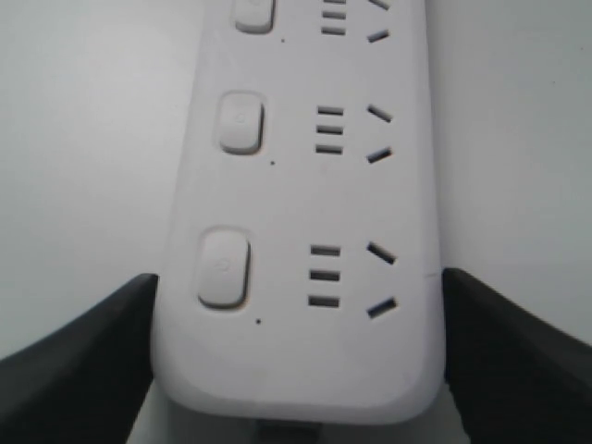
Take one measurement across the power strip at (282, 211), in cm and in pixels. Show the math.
True span ≈ 6.9 cm
Opposite edges: (174, 211), (436, 211)
Apparent span = 436 − 174 = 262 px
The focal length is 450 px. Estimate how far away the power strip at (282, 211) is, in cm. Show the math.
Distance = focal length × true span / apparent span = 450 × 6.9 / 262 = 11.9 cm
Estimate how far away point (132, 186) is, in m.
0.151
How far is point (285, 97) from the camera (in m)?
0.130
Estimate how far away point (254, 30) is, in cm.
13.9
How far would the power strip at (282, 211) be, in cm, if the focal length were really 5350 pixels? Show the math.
Distance = focal length × true span / apparent span = 5350 × 6.9 / 262 = 140.9 cm
